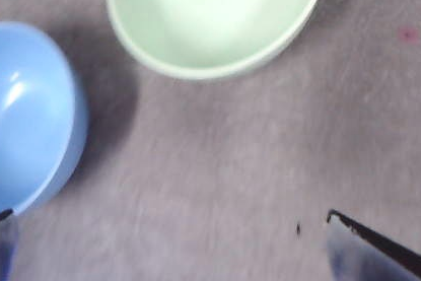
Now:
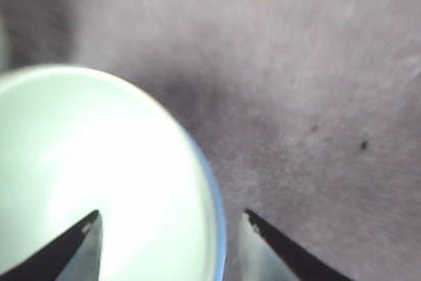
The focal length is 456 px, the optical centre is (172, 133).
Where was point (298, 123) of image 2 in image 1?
hidden
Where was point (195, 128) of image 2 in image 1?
[67, 53]
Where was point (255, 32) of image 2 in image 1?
out of view
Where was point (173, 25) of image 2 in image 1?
out of view
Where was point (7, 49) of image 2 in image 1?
out of view
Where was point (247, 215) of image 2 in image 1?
on the gripper
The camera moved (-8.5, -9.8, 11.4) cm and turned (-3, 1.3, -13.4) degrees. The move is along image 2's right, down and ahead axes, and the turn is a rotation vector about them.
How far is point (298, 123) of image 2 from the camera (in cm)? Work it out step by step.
In image 1: hidden, so can't triangulate
Depth ≈ 23.1 cm
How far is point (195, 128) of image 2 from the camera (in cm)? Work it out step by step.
In image 1: (67, 53)
Lens distortion: small
Without the rotation = (67, 53) rotated by (3, -1.3, 13.4) degrees = (79, 4)
Parallax in y = 4 - 128 = -124 px
Pixels from centre = 4 - 133 = -129 px
Depth = (focal length × move down - pixels from centre × move ahead) / parallax = (456 × (-9.8) - (-129) × 11.4) / (-124) = (-4468.8 - (-1470.6)) / (-124) = -2998.2 / (-124) = 24.2 cm
